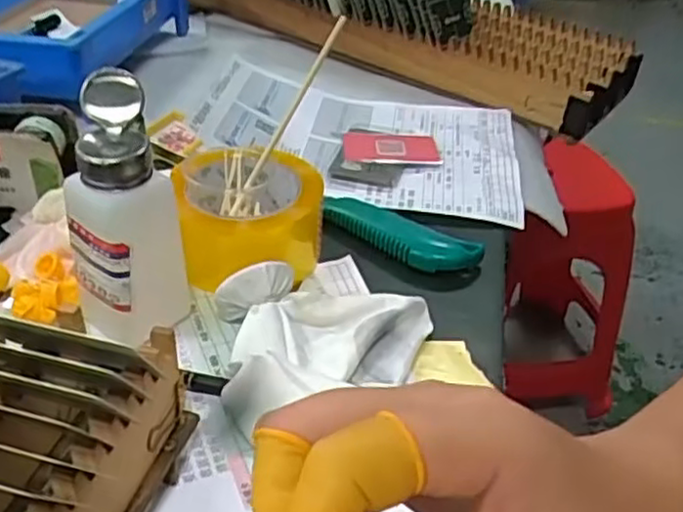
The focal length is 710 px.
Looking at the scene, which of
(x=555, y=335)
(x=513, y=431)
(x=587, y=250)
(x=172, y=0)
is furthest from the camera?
(x=555, y=335)

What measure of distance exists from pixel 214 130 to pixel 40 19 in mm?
303

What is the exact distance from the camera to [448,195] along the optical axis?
0.584 meters

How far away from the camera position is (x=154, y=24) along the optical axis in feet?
2.609

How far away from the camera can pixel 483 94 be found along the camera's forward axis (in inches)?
28.52

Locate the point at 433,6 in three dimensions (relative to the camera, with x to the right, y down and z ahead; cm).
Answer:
(9.4, -25.6, 72.7)

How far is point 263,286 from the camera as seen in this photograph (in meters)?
0.434

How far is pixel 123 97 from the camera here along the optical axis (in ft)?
1.264

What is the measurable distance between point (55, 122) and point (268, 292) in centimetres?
21.3

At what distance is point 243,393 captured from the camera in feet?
1.254

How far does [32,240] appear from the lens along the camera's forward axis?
1.640 ft

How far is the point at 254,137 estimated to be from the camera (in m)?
0.609

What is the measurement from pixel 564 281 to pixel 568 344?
138 mm

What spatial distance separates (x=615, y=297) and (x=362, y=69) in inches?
29.11

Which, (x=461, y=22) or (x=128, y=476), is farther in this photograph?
(x=461, y=22)

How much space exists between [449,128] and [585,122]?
0.152 metres

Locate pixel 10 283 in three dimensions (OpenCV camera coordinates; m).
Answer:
(-0.219, 0.018, 0.463)

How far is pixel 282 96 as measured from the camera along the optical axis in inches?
27.06

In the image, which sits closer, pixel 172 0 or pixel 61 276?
pixel 61 276

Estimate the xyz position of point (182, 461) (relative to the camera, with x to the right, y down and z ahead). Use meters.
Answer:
(-0.083, 0.108, 0.368)

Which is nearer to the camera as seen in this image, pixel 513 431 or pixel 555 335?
pixel 513 431

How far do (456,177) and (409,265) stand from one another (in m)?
0.139

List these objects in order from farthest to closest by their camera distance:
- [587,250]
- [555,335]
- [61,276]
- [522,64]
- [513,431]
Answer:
[555,335] → [587,250] → [522,64] → [61,276] → [513,431]
